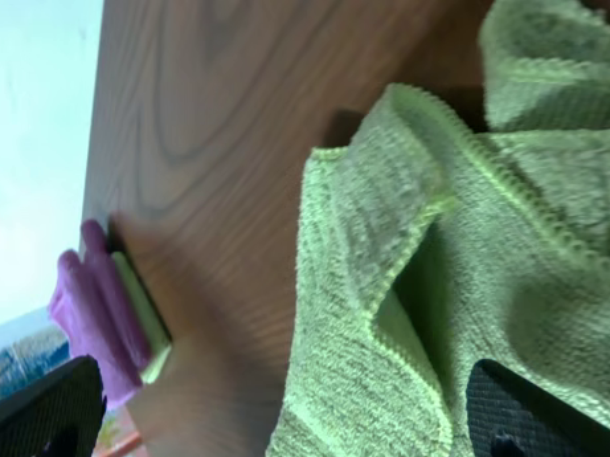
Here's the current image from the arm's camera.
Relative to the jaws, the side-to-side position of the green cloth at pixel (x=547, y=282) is 6 cm to the right.
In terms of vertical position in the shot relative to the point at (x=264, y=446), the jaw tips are further up.
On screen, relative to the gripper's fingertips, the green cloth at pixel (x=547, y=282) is higher.
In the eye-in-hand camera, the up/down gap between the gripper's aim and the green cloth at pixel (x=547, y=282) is 2 cm up.
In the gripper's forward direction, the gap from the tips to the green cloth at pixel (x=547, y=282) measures 1 cm.
